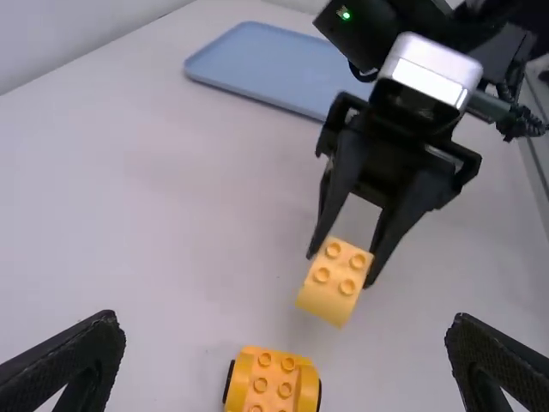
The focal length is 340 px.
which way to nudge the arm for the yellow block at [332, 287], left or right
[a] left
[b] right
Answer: [b]
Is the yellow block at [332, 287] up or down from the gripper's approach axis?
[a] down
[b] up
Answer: [a]
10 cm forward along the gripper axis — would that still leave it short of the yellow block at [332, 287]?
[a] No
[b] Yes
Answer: [a]
